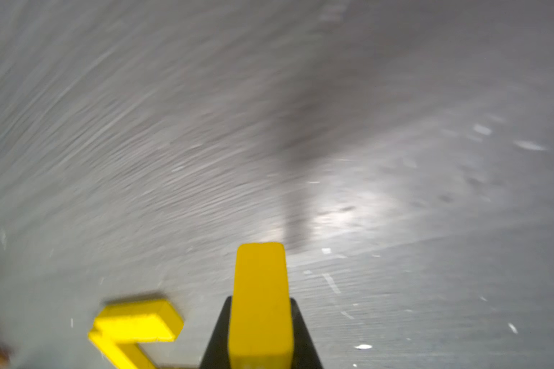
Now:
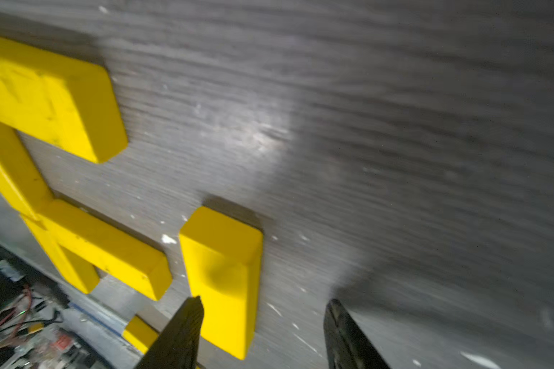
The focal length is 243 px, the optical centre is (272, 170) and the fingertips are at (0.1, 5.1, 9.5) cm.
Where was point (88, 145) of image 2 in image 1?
[169, 334]
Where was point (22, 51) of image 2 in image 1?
[137, 308]
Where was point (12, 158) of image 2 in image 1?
[137, 359]
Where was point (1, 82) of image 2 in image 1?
[132, 324]
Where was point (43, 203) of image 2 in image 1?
out of view
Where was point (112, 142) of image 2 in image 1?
[177, 327]
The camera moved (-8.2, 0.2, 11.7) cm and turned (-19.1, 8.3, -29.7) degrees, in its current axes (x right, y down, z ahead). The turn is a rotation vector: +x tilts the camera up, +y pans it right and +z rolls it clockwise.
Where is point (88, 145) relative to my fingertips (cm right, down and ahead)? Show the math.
Match in image 1: (169, 334)
Lens distortion: small, but non-square pixels can throw off triangulation
Estimated depth ≈ 8.2 cm
Right of the camera = (x − centre x) × depth ÷ focal length = (88 − 272) × 8.2 ÷ 243 = -6.2 cm
Down from the camera = (y − centre y) × depth ÷ focal length = (145 − 170) × 8.2 ÷ 243 = -0.8 cm
Offset = (right, down, depth) − fingertips = (-6.2, -0.8, 8.2) − (0.1, 5.1, 9.5) = (-6.3, -5.9, -1.3) cm
Between the fingers? no
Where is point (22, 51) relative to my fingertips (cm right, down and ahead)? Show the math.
Match in image 1: (137, 308)
Lens distortion: small, but non-square pixels can throw off triangulation
Estimated depth ≈ 8.2 cm
Right of the camera ≈ -8.5 cm
Down from the camera ≈ -3.8 cm
Offset = (right, down, depth) − fingertips = (-8.5, -3.8, 8.2) − (0.1, 5.1, 9.5) = (-8.6, -8.9, -1.3) cm
Between the fingers? no
